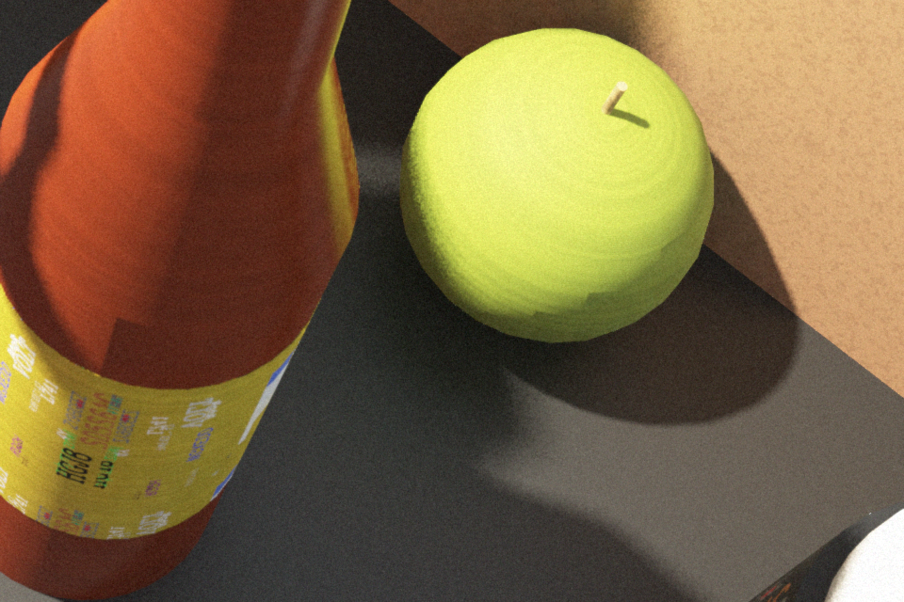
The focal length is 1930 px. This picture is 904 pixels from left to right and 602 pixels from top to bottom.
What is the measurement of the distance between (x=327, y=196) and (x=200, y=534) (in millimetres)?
147

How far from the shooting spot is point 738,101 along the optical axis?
47.0 cm

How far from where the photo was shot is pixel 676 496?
47.8cm

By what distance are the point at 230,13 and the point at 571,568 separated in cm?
23.5

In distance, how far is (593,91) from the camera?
1.437 ft

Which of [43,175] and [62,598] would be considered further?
[62,598]

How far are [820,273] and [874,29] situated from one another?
3.35 inches

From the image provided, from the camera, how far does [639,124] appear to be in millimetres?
438

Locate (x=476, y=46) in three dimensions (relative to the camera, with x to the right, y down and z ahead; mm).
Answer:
(6, -68, 513)

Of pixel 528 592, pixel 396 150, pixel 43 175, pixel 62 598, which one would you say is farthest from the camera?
pixel 396 150

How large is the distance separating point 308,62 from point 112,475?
118 mm

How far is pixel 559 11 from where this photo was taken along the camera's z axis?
48.5 cm

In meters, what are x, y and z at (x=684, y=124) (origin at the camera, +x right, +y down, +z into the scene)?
(0.054, -0.041, 0.448)

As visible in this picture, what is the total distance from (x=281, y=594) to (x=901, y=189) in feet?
0.570

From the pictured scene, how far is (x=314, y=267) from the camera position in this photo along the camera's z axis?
0.312m

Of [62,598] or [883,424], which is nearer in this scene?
[62,598]

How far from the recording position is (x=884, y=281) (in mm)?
484

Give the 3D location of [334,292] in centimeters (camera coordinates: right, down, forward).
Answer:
(-2.9, -0.2, 47.6)

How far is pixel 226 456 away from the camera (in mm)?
373

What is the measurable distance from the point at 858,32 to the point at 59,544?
0.207 metres

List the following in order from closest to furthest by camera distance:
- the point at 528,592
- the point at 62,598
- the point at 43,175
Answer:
the point at 43,175
the point at 62,598
the point at 528,592

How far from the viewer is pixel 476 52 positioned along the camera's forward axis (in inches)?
18.02

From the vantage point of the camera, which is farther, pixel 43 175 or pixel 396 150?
pixel 396 150
